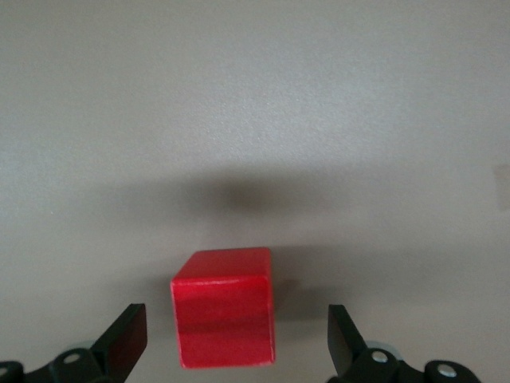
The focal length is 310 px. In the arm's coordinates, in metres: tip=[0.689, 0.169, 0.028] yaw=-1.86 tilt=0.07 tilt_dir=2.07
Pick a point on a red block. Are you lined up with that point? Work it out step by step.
Red block: at (225, 307)
Going straight down, the gripper lands at: (238, 311)
Offset right in the picture: about -0.005 m
Offset up in the picture: about 0.007 m
Picture right, in the arm's axes = (cos(yaw), sin(yaw)) = (cos(-1.86), sin(-1.86)) = (-0.285, -0.958)
Picture up, in the arm's axes = (-sin(yaw), cos(yaw)) = (0.958, -0.285)
Move = offset right * picture right + offset up * picture up = -0.005 * (-0.285, -0.958) + 0.007 * (0.958, -0.285) = (0.008, 0.003) m
Goal = tip + move = (0.689, 0.169) + (0.008, 0.003) = (0.697, 0.172) m
Distance to move = sqrt(0.008^2 + 0.003^2) = 0.009 m
Lined up (within 0.02 m)? 0.009 < 0.02, so yes
